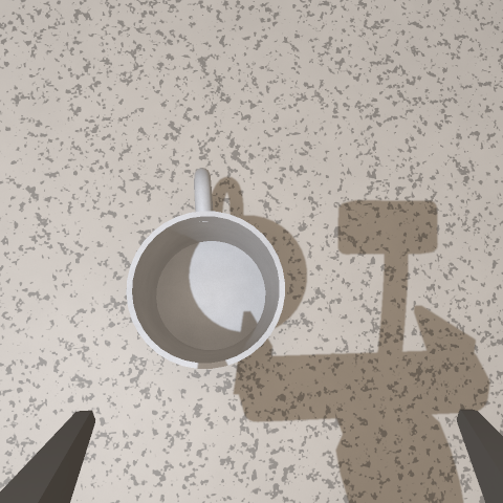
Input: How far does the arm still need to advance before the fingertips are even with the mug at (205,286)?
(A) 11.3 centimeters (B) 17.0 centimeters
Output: B
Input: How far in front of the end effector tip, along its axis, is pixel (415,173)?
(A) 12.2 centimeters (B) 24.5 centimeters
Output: B
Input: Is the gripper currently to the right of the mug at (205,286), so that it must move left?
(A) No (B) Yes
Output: B
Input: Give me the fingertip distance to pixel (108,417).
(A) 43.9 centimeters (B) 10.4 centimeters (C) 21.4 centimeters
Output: C
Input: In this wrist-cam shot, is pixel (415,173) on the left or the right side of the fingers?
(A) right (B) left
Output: A
